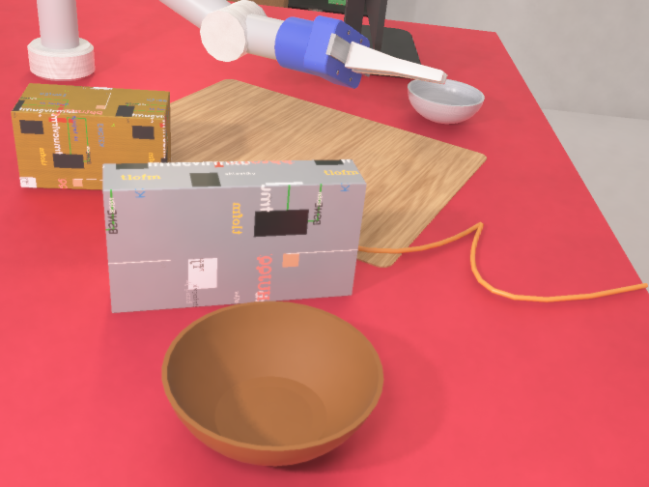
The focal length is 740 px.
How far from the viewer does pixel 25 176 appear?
0.677 m

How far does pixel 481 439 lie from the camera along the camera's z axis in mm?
469

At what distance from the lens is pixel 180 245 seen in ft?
1.729

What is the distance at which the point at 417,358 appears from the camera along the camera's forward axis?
0.531 meters

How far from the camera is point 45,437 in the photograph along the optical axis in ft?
1.453

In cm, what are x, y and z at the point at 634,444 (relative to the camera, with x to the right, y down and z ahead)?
(20.3, 13.1, 47.6)

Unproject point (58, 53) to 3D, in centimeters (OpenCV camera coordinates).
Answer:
(-31.2, -22.3, 89.1)

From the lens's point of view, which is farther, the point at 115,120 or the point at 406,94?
the point at 406,94

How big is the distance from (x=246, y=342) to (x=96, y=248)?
0.615 ft

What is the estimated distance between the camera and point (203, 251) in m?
0.534

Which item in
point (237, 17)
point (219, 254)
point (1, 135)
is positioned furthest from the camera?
point (237, 17)

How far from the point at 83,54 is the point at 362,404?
0.640m

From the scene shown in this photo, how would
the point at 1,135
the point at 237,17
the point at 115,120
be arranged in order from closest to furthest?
the point at 115,120 < the point at 1,135 < the point at 237,17

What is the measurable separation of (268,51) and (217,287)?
1.208ft

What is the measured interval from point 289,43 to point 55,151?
274 mm

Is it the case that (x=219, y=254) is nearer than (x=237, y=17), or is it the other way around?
(x=219, y=254)

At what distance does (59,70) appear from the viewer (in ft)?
2.946

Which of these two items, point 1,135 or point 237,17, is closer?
point 1,135

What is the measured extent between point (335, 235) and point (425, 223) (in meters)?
0.166

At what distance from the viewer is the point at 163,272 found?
53.6cm

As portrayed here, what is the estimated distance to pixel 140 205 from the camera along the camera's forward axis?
0.503 m

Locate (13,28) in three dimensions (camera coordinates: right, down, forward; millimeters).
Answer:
(-432, -299, 1056)

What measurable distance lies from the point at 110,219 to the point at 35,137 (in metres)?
0.204
